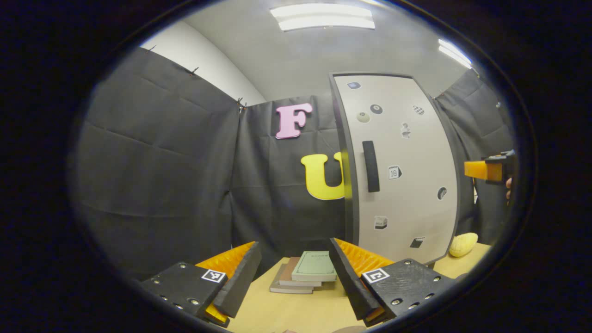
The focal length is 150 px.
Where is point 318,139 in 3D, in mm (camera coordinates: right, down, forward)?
(159, -222, 976)

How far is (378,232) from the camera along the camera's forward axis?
12.57 inches

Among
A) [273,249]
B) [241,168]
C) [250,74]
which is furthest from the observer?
[250,74]

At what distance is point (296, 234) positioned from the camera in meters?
0.830

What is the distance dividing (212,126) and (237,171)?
16.72 inches

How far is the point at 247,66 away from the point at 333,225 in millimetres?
2587

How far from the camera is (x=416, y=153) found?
0.324 meters

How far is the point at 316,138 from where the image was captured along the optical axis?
985 mm

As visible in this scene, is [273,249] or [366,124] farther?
[273,249]

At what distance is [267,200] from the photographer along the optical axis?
92.3 centimetres

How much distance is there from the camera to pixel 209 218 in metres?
0.737

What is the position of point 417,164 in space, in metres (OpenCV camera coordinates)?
(0.353, -0.013, 0.318)

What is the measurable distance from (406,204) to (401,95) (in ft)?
1.412

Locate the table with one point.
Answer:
[296,310]

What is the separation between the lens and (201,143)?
79.2 cm

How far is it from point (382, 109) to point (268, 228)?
942mm

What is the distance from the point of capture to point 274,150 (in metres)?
1.022

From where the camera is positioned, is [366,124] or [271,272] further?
[271,272]
